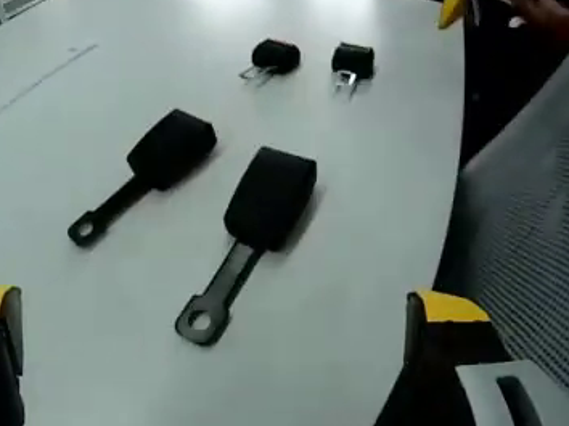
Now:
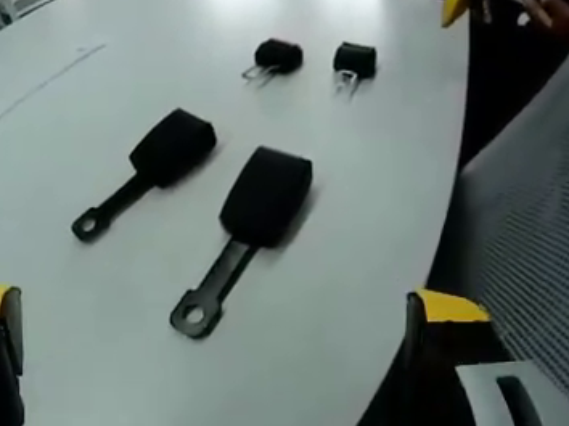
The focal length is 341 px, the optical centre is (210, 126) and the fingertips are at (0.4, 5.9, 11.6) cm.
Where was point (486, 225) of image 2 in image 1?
[487, 227]
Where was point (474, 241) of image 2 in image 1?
[476, 243]
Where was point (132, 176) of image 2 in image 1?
[130, 178]
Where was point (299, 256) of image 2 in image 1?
[305, 260]
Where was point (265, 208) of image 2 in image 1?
[269, 210]
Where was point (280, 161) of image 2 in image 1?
[283, 162]
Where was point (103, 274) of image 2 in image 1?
[102, 280]
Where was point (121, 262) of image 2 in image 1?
[120, 268]
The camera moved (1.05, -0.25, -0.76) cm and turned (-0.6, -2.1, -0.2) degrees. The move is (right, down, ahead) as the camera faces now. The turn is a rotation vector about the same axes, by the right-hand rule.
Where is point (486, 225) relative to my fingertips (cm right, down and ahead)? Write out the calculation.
Same point in image 1: (487, 227)
Lens distortion: too large to triangulate
Estimated depth ≈ 18.6 cm
Right of the camera ≈ 20.8 cm
Down from the camera ≈ 7.5 cm
From the fingertips = (right, down, depth) − fingertips = (20.8, 7.5, 18.6) − (0.4, 5.9, 11.6) = (20.4, 1.6, 7.0) cm
Would the fingertips close on that exact spot? no
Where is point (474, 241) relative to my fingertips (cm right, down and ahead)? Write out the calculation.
Same point in image 1: (476, 243)
Lens distortion: too large to triangulate
Estimated depth ≈ 19.0 cm
Right of the camera ≈ 20.1 cm
Down from the camera ≈ 8.8 cm
From the fingertips = (right, down, depth) − fingertips = (20.1, 8.8, 19.0) − (0.4, 5.9, 11.6) = (19.7, 2.9, 7.4) cm
Would the fingertips close on that exact spot? no
